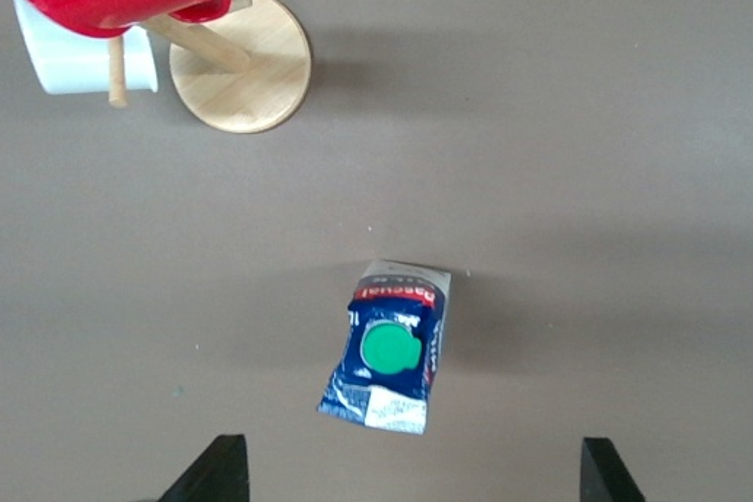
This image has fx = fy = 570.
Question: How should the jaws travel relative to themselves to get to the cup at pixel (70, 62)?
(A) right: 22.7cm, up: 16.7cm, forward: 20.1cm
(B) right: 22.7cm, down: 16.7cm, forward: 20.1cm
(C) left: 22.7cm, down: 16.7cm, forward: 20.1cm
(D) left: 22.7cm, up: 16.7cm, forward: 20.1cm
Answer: (D)

